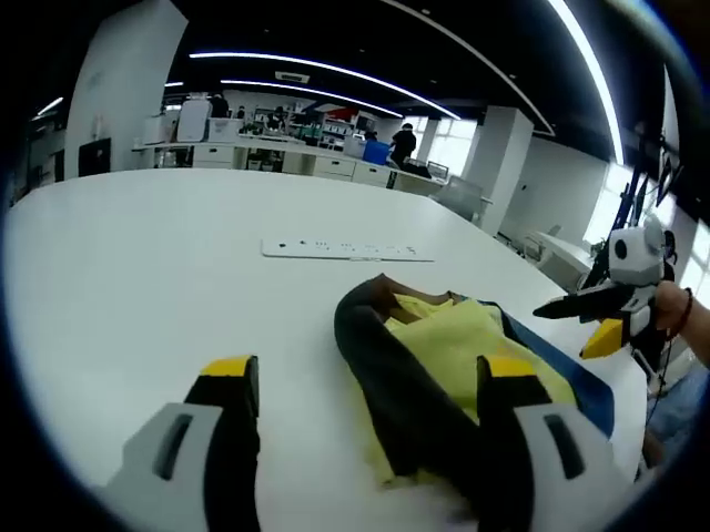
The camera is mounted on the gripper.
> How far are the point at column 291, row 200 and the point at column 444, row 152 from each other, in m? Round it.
5.55
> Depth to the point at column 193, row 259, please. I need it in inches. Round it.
10
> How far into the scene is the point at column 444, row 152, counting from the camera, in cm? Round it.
501
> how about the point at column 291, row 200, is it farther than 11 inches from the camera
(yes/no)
Yes
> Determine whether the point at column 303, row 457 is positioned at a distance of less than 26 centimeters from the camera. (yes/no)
Yes
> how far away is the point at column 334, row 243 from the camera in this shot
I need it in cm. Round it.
38
